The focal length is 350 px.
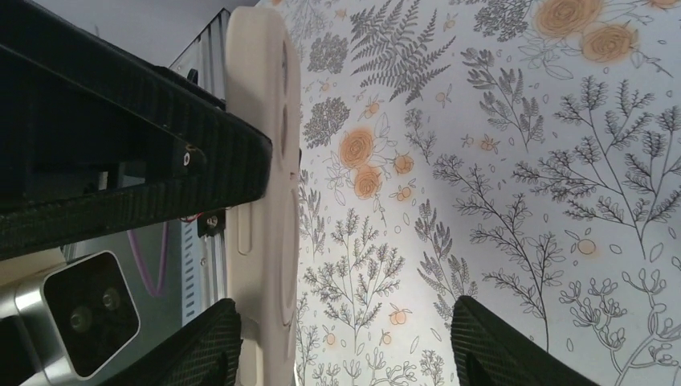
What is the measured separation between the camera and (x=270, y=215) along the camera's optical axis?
0.091 metres

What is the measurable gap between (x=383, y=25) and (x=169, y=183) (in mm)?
342

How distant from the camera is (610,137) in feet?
0.704

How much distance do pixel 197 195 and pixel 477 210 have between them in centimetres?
21.6

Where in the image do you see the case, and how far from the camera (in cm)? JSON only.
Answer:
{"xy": [265, 201], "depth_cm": 9.0}

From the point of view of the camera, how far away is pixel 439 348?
242mm

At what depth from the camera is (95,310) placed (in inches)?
5.43

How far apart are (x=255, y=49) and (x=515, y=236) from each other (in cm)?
21.1

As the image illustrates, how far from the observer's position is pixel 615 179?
0.207m

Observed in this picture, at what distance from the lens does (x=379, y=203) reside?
0.998ft

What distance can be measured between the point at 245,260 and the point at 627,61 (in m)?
0.267

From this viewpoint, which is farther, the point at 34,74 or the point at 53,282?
the point at 53,282

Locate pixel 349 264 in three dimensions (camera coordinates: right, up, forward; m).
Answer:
(0.007, -0.061, 0.306)

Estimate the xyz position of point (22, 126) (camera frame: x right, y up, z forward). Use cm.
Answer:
(-7.5, 1.6, 8.0)

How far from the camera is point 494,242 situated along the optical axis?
0.784 feet

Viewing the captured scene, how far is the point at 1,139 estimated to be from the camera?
0.251ft

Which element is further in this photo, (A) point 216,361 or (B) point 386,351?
(B) point 386,351
